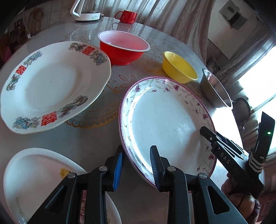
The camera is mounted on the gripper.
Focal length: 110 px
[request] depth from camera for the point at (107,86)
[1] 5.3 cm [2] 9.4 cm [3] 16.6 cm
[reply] [3] 16.6 cm
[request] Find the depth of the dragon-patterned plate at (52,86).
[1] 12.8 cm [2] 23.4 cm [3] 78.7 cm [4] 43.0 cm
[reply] [1] 12.8 cm
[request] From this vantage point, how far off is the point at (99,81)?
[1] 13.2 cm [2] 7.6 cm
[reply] [1] 13.2 cm
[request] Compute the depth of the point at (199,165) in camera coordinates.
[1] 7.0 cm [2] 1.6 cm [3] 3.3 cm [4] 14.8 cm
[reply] [4] 14.8 cm
